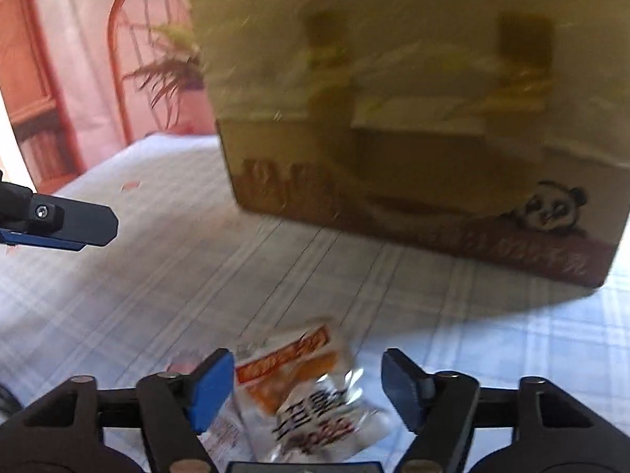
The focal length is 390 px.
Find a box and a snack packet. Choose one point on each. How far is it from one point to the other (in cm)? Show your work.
Box: at (433, 78), depth ≈ 18.2 cm
Snack packet: at (303, 409), depth ≈ 16.5 cm
Difference in the image plane ≈ 17.4 cm
Depth difference = 18.2 - 16.5 = 1.7 cm
Total distance = sqrt(difference in the image plane^2 + depth difference^2) = sqrt(17.4^2 + 1.7^2) = 17.5 cm
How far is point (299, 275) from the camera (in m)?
0.26
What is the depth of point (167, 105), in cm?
59.7
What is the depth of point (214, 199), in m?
0.36
